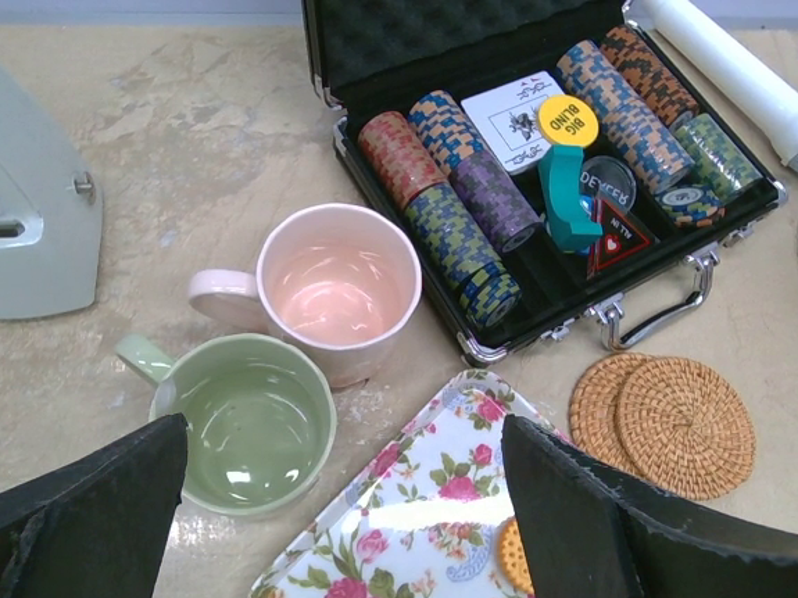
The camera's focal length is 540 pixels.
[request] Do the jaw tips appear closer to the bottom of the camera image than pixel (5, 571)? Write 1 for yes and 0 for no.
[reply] 0
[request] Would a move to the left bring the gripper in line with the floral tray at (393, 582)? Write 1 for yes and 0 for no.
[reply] 0
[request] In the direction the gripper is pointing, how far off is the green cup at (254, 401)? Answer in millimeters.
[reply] 113 millimeters
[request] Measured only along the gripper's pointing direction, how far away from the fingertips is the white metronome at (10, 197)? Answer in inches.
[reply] 6.4 inches
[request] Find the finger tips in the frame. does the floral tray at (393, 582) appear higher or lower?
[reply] lower
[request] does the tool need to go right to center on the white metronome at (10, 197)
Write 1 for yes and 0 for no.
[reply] 0
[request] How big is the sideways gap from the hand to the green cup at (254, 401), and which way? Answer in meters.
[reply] 0.064 meters left
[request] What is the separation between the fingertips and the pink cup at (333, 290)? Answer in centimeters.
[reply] 22.9 centimeters
